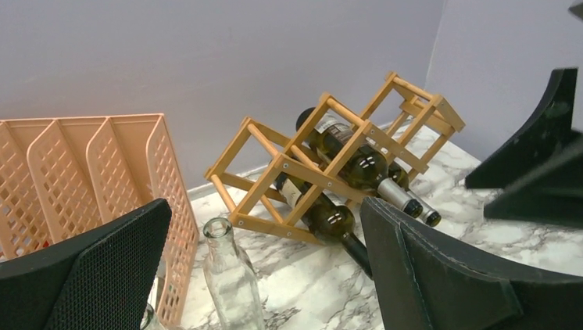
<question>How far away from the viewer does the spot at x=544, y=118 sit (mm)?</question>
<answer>278 millimetres</answer>
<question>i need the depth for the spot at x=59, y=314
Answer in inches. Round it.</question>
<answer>3 inches</answer>
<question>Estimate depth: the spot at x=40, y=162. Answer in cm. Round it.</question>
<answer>45 centimetres</answer>
